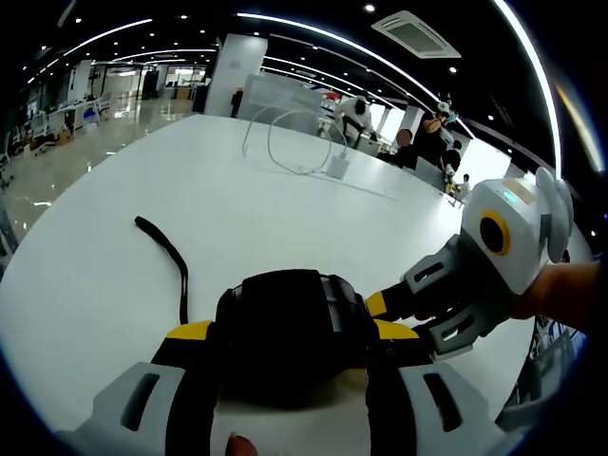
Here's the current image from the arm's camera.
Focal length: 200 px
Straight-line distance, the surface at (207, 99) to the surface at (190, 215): 212.9in.
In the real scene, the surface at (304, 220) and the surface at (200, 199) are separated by 6.1in, point to point.
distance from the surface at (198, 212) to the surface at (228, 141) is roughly 14.5in
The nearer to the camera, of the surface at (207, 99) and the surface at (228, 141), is the surface at (228, 141).
